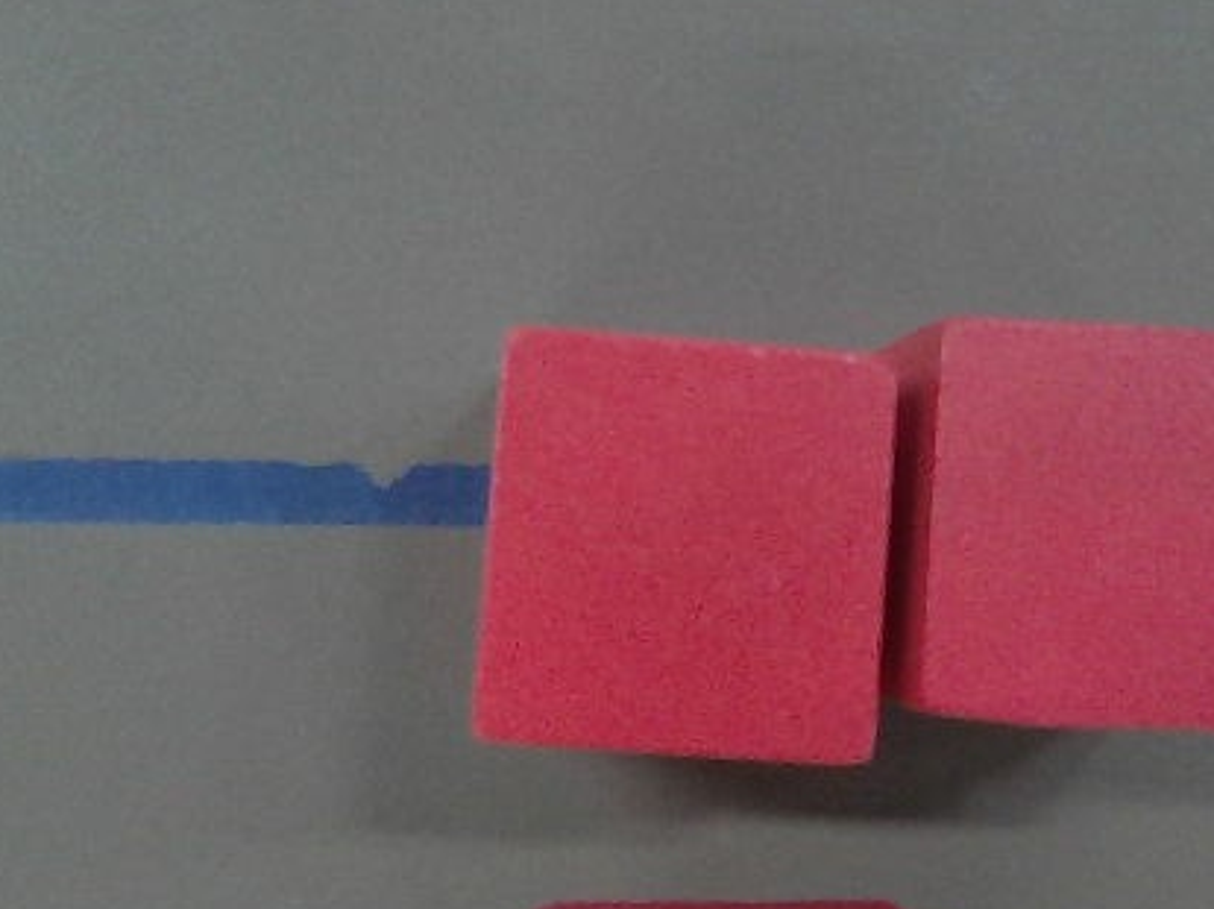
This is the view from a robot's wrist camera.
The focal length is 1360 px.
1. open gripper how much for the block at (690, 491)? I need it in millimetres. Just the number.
50
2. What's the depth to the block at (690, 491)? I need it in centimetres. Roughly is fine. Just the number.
17
